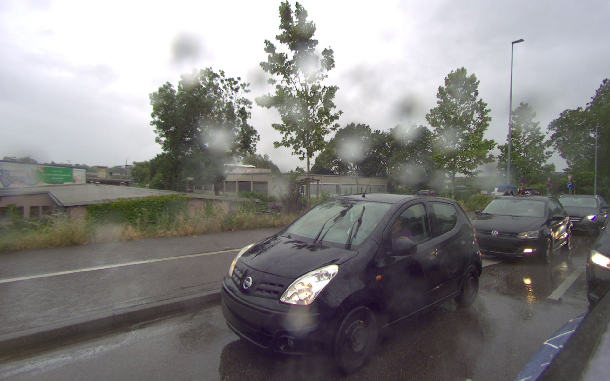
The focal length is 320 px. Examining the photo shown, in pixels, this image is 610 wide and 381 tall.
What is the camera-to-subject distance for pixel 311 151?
12740 millimetres

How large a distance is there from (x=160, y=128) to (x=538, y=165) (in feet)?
116

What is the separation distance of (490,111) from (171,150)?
27.4 meters

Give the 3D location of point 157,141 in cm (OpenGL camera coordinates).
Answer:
(-1545, 470, -3387)

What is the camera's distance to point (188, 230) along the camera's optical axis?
8.14 metres

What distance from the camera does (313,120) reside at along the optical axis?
42.0ft

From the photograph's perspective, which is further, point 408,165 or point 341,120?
point 408,165

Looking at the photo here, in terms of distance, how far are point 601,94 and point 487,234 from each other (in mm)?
56497

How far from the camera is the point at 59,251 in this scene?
5.89m

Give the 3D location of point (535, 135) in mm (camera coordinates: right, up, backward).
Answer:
(19817, 4208, -26677)

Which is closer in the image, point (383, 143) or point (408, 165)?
point (408, 165)

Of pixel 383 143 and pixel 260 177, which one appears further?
pixel 383 143

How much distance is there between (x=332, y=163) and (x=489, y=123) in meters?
57.3

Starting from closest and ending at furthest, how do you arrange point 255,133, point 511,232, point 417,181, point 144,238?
point 511,232 < point 144,238 < point 255,133 < point 417,181

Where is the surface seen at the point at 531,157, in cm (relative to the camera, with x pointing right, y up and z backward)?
(2009, 246, -2746)

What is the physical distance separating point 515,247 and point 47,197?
37592 mm

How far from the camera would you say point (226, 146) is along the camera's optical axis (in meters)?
37.4

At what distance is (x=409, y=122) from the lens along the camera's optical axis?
213 ft

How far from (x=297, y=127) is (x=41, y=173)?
48.7 metres

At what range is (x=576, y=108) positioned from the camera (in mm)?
46517

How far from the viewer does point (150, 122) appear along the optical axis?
32.7 meters

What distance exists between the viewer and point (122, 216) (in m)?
17.4

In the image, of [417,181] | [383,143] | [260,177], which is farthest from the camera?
[383,143]
